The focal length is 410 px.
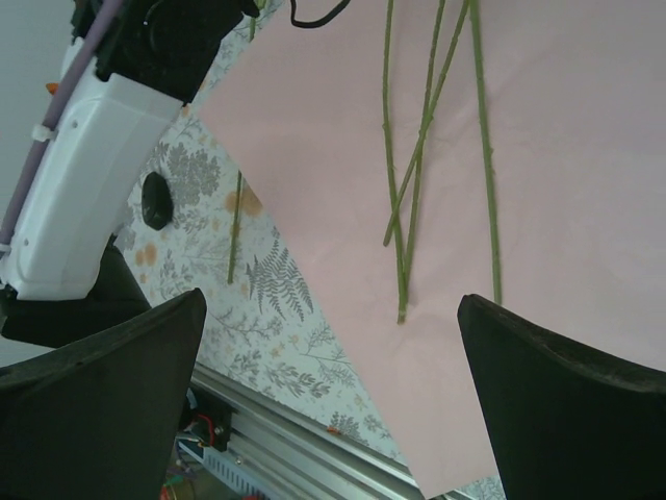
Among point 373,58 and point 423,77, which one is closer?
point 423,77

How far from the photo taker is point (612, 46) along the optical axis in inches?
11.49

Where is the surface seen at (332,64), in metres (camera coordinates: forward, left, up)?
(0.449, 0.003, 0.203)

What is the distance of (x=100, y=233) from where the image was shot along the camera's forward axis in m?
0.293

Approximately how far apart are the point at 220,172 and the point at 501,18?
0.396 m

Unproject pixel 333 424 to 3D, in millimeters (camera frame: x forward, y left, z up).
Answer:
(465, 2, -200)

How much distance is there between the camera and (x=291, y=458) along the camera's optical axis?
508mm

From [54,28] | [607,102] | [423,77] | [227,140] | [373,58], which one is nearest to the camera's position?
[607,102]

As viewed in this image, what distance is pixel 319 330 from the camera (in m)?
0.473

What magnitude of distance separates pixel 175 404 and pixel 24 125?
784 millimetres

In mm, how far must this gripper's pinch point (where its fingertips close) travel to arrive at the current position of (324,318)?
326

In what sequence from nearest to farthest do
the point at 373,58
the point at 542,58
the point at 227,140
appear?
the point at 542,58 → the point at 373,58 → the point at 227,140

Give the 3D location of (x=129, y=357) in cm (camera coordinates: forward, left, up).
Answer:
(9.6, 4.8, -2.6)

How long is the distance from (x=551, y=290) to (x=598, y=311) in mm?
35

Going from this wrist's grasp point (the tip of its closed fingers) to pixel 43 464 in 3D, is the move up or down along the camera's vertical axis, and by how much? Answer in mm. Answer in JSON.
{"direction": "down", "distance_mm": 18}

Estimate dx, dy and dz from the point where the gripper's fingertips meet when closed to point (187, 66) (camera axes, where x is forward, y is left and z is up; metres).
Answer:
(0.097, 0.088, 0.130)

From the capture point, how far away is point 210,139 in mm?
592

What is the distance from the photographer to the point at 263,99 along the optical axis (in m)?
0.520

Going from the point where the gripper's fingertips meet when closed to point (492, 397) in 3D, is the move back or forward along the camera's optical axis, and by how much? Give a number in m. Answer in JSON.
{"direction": "back", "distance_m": 0.032}

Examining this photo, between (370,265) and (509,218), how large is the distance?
14.5cm

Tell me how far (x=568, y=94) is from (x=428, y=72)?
0.403 feet

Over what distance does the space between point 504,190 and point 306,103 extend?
0.250 meters

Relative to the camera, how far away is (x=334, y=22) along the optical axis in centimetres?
44.5

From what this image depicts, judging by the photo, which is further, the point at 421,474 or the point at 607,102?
the point at 421,474

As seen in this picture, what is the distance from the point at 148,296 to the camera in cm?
72.0

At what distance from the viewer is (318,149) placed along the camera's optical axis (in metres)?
0.465

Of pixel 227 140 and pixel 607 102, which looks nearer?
pixel 607 102
